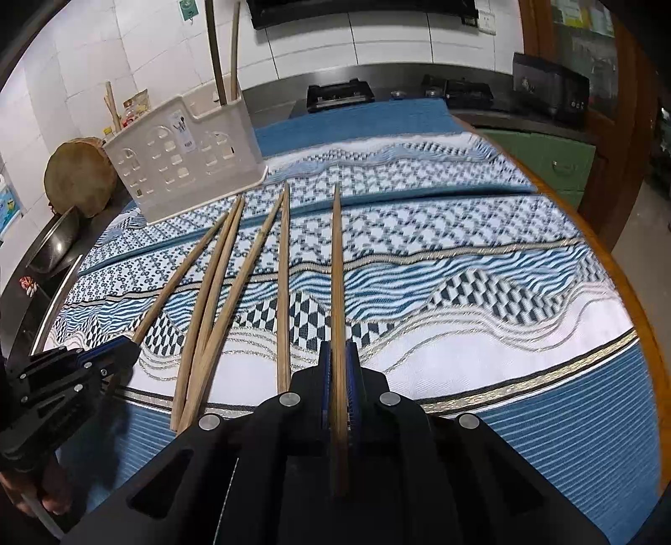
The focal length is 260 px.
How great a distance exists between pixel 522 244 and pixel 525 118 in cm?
72.7

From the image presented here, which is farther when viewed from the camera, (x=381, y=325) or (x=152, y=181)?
(x=152, y=181)

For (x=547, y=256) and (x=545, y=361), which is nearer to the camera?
(x=545, y=361)

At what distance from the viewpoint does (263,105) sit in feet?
2.81

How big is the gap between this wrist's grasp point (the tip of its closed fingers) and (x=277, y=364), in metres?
0.03

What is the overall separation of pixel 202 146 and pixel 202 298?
0.18m

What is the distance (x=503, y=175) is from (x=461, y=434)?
0.27 m

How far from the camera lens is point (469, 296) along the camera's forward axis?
0.14 metres

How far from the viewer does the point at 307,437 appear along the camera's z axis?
6.6 cm

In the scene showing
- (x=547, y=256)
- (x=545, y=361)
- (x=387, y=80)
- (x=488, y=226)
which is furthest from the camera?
(x=387, y=80)

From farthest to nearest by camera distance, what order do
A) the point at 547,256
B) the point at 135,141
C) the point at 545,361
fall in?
the point at 135,141, the point at 547,256, the point at 545,361

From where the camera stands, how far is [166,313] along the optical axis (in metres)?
0.18

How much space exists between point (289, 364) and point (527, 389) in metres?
0.13

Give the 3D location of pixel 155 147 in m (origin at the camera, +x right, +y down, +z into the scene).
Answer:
(-0.205, -0.158, 0.212)

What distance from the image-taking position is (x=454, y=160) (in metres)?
0.24

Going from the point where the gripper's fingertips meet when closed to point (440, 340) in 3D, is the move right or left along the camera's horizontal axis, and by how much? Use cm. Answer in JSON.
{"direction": "right", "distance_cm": 5.6}

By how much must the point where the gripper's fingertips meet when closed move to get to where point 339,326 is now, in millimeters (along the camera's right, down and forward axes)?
(1, -15, 7)

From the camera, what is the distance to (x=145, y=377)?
144 mm

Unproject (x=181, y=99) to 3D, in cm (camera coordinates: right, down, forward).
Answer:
(-15.7, -19.2, 17.8)

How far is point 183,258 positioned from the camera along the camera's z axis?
22.4cm

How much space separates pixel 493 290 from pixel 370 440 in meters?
0.12

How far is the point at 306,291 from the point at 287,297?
0.01 m

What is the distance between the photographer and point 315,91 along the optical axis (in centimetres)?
66.3

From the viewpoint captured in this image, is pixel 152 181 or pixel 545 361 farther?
pixel 152 181

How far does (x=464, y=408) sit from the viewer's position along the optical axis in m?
0.10

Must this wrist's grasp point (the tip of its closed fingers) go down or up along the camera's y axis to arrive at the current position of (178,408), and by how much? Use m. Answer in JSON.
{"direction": "down", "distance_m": 0.039}

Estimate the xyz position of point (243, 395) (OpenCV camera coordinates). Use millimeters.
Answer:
(-51, 62, 128)
